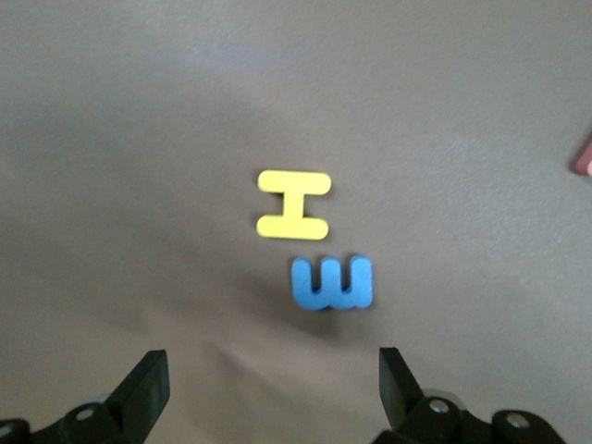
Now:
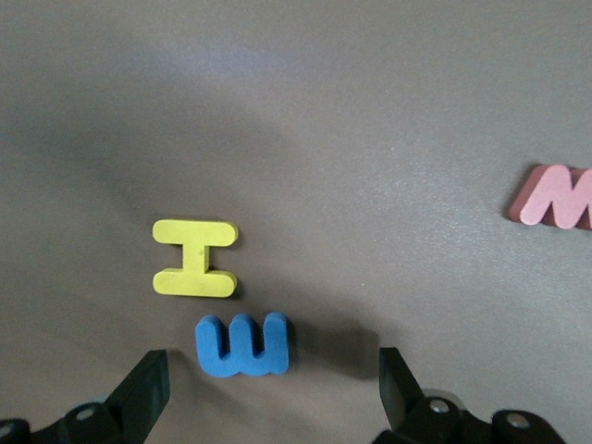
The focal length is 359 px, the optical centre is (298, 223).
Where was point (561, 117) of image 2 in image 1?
out of view
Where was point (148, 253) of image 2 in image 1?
[253, 201]
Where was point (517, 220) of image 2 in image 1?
[583, 173]
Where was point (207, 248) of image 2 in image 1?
[305, 196]
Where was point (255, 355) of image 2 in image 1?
[343, 291]
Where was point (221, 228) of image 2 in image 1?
[318, 178]
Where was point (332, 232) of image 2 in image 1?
[413, 184]
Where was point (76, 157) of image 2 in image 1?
[189, 117]
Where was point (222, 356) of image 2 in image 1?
[314, 291]
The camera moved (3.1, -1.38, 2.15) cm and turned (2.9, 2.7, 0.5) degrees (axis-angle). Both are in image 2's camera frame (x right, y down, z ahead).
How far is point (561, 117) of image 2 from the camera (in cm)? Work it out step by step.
Match in image 1: out of view, so can't triangulate
Depth by eye ≈ 14.1 cm
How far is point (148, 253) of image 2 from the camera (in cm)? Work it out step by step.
Match in image 1: (253, 201)
Lens distortion: small
With the camera's turn undone = (253, 201) rotated by (-2.9, -2.7, -0.5) degrees = (236, 220)
Parallax in x = 236 - 148 = 88 px
Pixels from centre = 236 - 298 = -62 px
Depth = (focal length * move right - pixels from centre * move ahead) / parallax = (359 * 3.1 - (-62) * 2.15) / 88 = (1112.9 - (-133.3)) / 88 = 1246.2 / 88 = 14.2 cm
